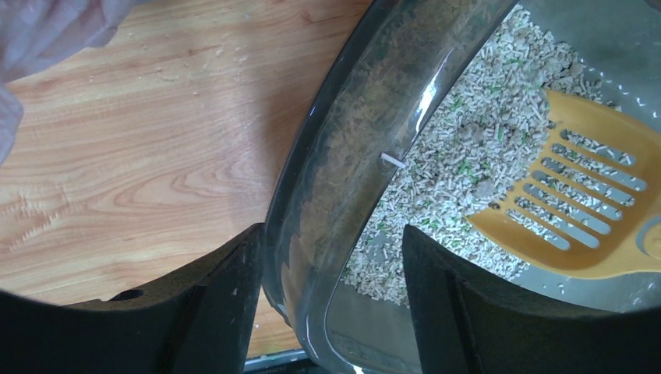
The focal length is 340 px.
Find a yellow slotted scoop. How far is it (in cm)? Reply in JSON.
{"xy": [625, 253], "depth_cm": 17.9}
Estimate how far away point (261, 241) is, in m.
0.140
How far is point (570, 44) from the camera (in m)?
0.225
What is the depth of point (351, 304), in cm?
23.9
